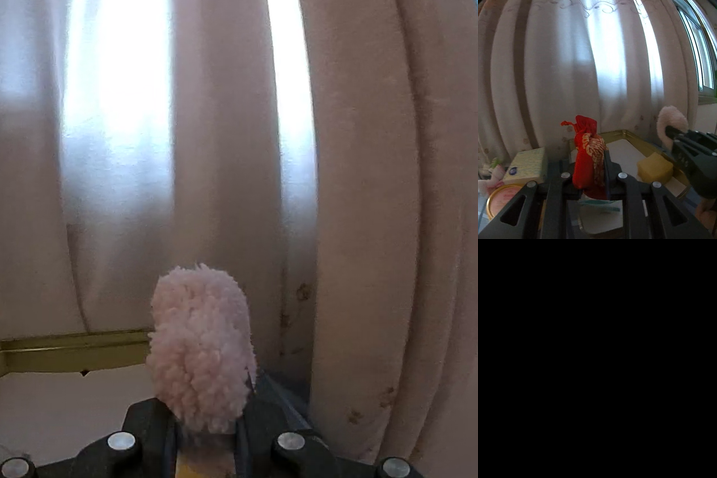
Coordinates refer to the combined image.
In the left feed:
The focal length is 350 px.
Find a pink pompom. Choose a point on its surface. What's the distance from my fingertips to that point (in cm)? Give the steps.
Where the fingertips would meet: at (204, 379), depth ≈ 12.9 cm
Pink pompom: at (200, 353), depth ≈ 9.3 cm
Forward = object depth - fingertip depth = 9.3 - 12.9 = -3.6 cm
Right of the fingertips ≈ -0.1 cm
Down from the fingertips ≈ -1.8 cm
Distance = √(forward² + right² + down²) = √((-3.6)² + (-0.1)² + (-1.8)²) = 4.0 cm
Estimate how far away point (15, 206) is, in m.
0.26
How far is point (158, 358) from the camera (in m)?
0.10
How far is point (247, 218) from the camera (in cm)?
29.0
